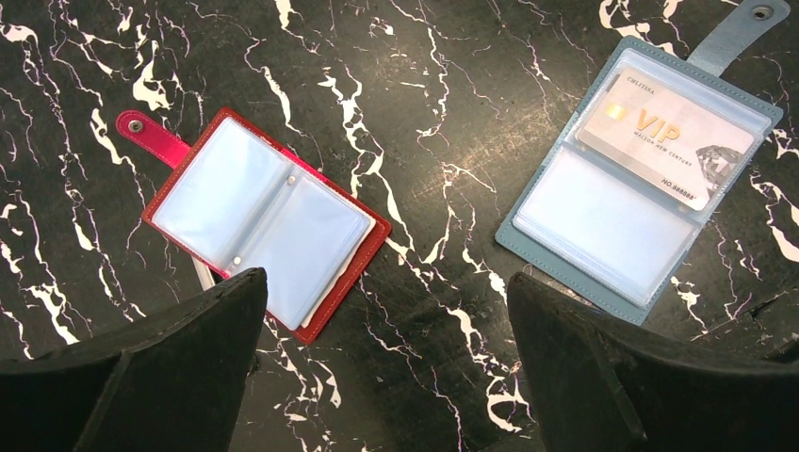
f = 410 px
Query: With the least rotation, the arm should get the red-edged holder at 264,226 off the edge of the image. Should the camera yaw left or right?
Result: right
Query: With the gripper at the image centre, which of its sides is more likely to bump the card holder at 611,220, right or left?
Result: right
